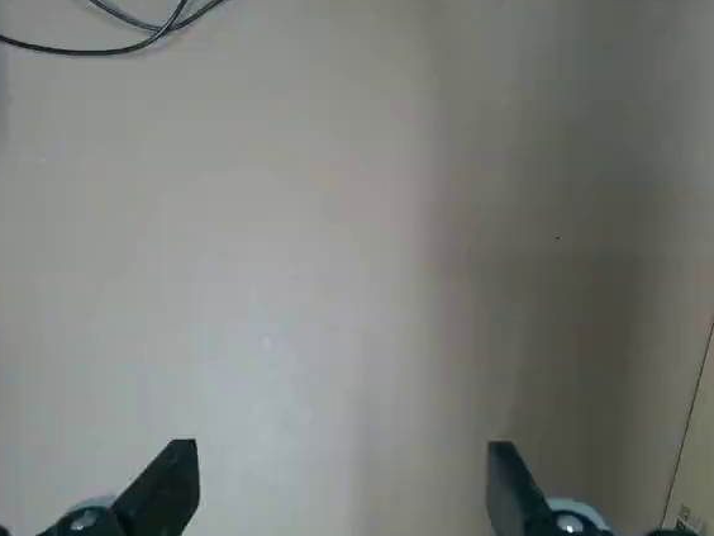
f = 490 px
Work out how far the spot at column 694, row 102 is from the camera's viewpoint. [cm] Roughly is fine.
Approx. 54 centimetres
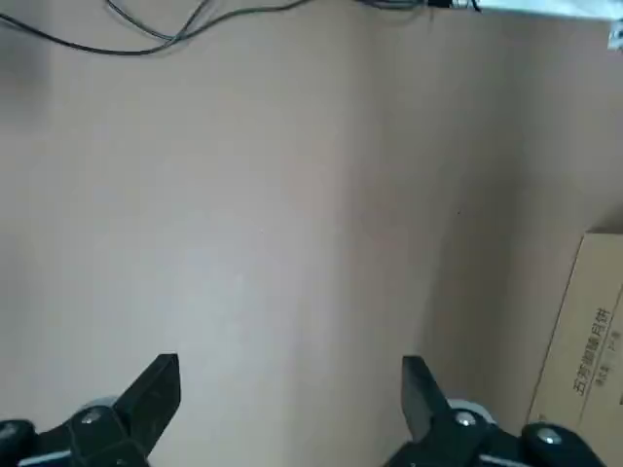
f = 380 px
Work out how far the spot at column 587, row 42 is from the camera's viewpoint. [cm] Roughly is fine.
Approx. 56 centimetres
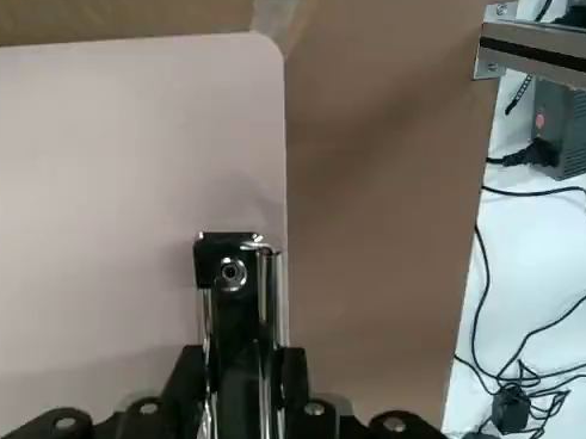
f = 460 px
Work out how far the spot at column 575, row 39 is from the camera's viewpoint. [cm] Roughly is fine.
Approx. 39 centimetres
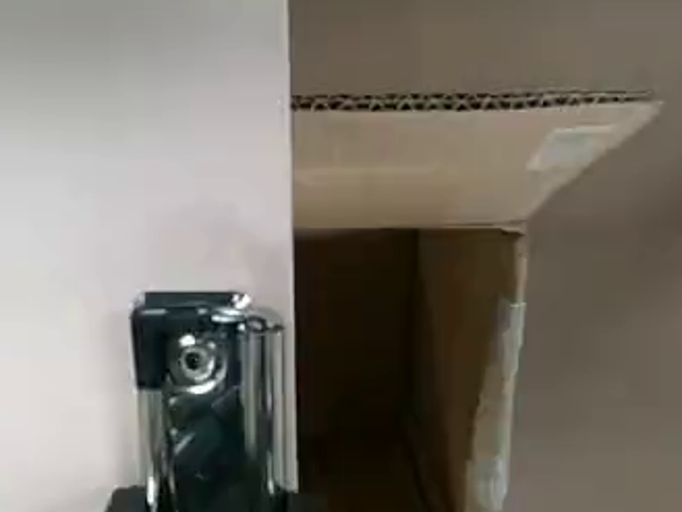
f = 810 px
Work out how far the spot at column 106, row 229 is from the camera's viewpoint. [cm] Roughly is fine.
Approx. 14 centimetres
